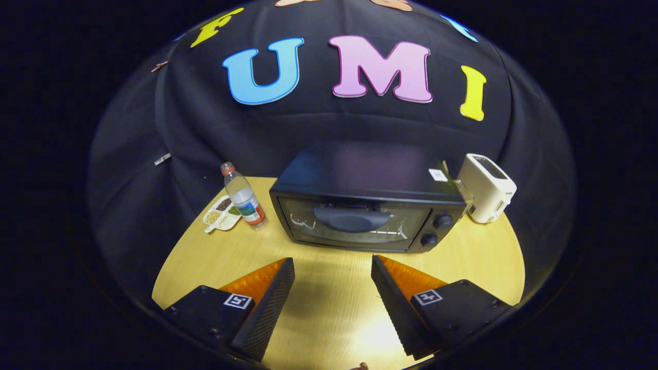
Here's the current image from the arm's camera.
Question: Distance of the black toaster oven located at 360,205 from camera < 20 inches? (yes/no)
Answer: Yes

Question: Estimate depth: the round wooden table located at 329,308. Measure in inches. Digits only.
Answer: 9.0

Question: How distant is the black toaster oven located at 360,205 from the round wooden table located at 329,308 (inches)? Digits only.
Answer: 9.4

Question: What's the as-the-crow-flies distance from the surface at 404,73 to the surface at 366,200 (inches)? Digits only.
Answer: 21.4

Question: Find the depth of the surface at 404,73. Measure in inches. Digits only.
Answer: 15.6

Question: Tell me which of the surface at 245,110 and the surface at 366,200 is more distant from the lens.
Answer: surface at 245,110

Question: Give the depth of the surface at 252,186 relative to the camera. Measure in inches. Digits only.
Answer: 22.6

